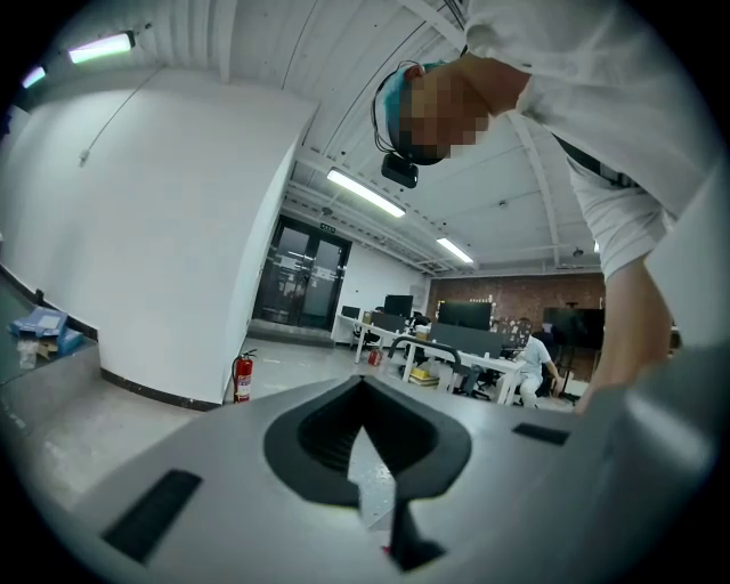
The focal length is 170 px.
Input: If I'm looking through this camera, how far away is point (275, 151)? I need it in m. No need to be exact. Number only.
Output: 1.0
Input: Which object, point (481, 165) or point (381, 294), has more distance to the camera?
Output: point (381, 294)
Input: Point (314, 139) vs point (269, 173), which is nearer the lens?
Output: point (269, 173)
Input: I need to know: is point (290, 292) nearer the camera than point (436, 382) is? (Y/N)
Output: N
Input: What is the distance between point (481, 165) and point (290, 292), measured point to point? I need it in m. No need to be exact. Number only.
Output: 3.8
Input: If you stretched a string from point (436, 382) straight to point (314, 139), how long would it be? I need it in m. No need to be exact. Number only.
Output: 3.4
